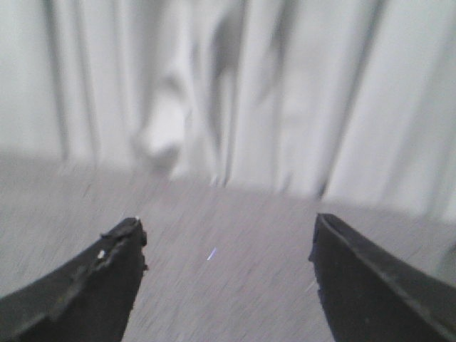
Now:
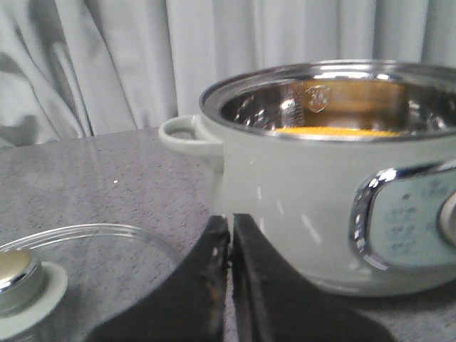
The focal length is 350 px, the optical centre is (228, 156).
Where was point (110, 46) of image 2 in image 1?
[280, 93]
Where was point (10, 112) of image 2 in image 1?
[160, 134]
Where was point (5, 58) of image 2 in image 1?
[172, 77]
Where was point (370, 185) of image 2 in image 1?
out of view
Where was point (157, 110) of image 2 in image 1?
[307, 175]
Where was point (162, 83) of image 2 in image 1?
[324, 148]
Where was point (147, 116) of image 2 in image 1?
[293, 176]
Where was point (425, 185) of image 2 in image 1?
out of view
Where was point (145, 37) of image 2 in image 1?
[326, 94]
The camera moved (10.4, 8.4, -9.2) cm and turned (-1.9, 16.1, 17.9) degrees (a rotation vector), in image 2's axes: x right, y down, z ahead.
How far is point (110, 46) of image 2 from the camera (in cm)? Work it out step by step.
In image 1: (280, 93)
Lens distortion: small
Corrected for the turn = (280, 93) rotated by (1.9, -16.1, -17.9) degrees = (158, 83)
Disparity in x = 158 - 110 = 48 px
Pixels from centre = 158 - 228 = -70 px
Depth = (focal length * move right - pixels from centre * move ahead) / disparity = (350 * 10.4 - (-70) * (-9.2)) / 48 = (3640 - 644) / 48 = 2996 / 48 = 62.4 cm
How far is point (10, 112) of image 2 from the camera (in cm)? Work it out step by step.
In image 1: (160, 134)
Lens distortion: small
Corrected for the turn = (160, 134) rotated by (1.9, -16.1, -17.9) degrees = (44, 160)
Disparity in y = 160 - 112 = 48 px
Pixels from centre = 160 - 156 = 4 px
Depth = (focal length * move down - pixels from centre * move ahead) / disparity = (350 * 8.4 - 4 * (-9.2)) / 48 = (2940 - (-36.8)) / 48 = 2976.8 / 48 = 62.0 cm
